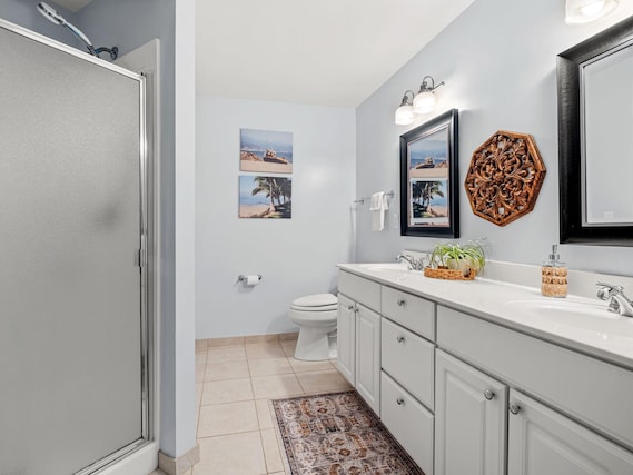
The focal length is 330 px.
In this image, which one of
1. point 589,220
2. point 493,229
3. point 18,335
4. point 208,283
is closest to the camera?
point 18,335

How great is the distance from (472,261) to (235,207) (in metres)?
2.11

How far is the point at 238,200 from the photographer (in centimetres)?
312

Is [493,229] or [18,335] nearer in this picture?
[18,335]

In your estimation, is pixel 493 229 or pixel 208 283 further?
pixel 208 283

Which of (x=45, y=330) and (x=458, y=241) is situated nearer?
(x=45, y=330)

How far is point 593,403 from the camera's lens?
2.52ft

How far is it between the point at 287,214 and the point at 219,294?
1.00 m

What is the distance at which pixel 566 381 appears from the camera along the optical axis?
822 millimetres

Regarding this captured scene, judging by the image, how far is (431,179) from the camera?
2.27m

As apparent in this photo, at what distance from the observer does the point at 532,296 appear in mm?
1377

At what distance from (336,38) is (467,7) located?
775 mm

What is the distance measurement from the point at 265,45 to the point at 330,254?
1953 mm

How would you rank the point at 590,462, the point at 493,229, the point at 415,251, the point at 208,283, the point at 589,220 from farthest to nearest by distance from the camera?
the point at 208,283
the point at 415,251
the point at 493,229
the point at 589,220
the point at 590,462

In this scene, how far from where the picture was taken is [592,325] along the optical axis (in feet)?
3.70

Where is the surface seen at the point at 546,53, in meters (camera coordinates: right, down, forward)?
(1.00, -0.80, 1.49)

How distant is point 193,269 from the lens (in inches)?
62.0

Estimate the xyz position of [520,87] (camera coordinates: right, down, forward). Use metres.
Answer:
(0.96, -0.71, 1.62)

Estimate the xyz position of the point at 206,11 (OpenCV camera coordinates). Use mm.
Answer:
(-646, -1315, 1909)

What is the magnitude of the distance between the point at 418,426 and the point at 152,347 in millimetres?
1223

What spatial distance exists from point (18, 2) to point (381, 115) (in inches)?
97.9

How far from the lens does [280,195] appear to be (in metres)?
3.24

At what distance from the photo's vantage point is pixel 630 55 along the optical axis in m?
1.21
